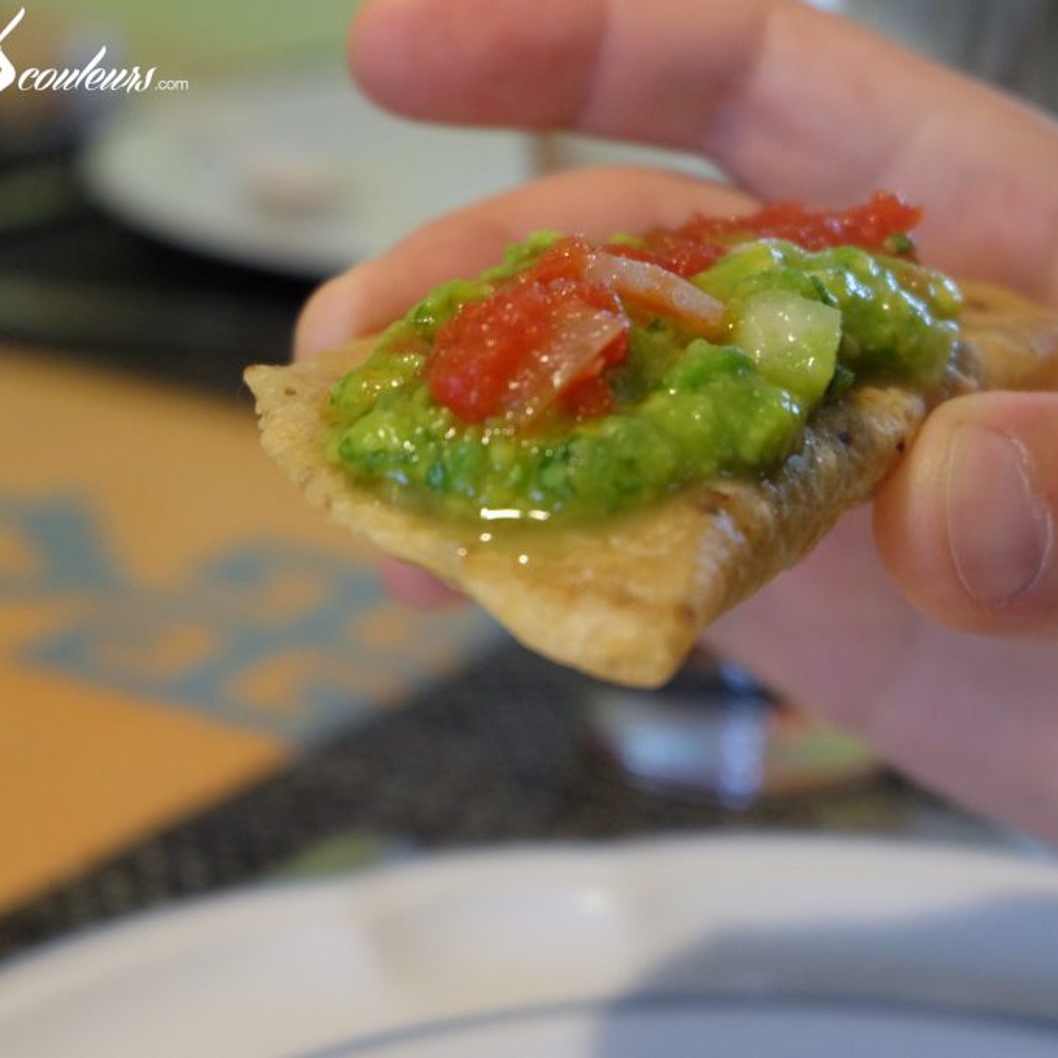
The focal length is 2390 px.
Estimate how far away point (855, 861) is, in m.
0.293
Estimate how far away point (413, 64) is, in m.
0.273
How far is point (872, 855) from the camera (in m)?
0.294
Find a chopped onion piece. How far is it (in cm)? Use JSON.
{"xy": [658, 289], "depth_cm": 21.4}
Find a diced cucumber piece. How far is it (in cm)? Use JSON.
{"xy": [791, 340], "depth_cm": 21.1}
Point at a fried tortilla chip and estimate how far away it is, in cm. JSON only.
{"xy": [683, 532], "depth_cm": 20.1}
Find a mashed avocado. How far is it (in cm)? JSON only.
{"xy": [649, 390], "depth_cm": 21.0}
